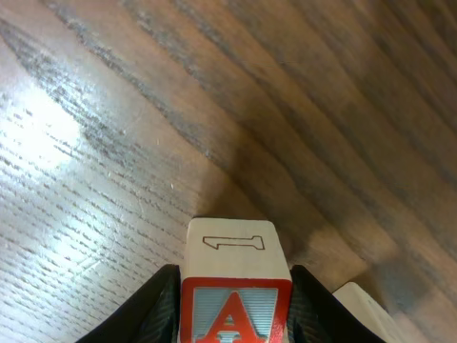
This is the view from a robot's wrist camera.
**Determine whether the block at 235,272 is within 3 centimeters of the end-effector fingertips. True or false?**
true

